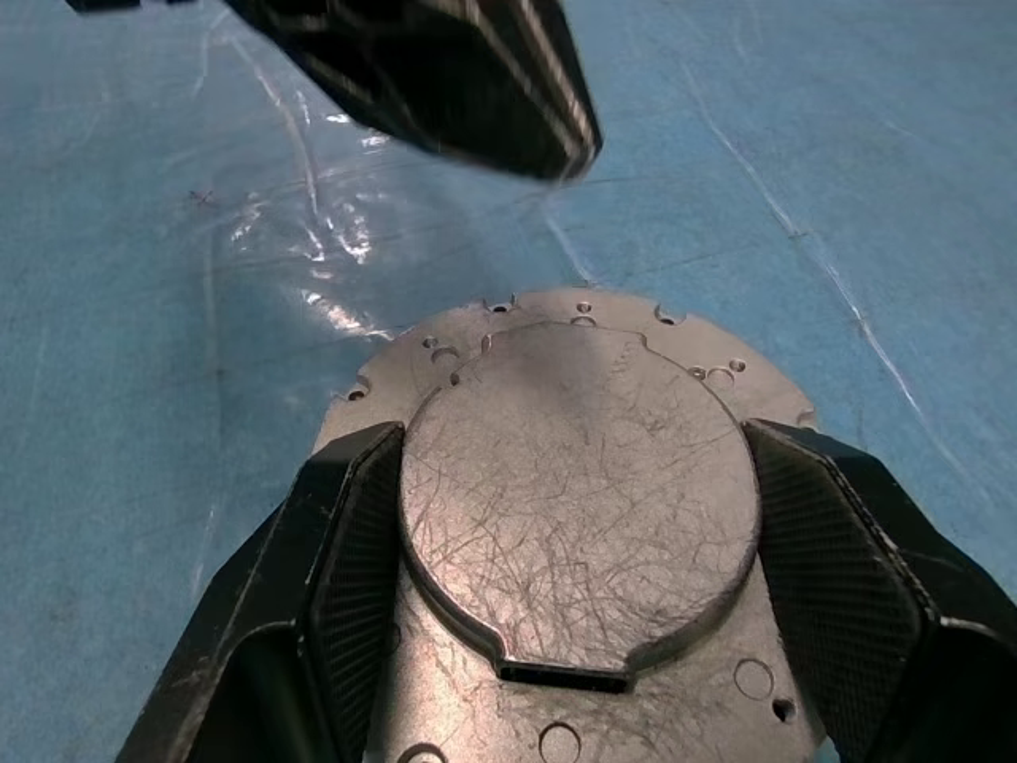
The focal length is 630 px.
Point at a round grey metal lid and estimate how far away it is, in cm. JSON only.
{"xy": [580, 512], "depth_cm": 8.8}
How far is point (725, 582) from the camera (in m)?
0.082
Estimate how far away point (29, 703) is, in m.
0.116
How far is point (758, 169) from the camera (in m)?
0.209
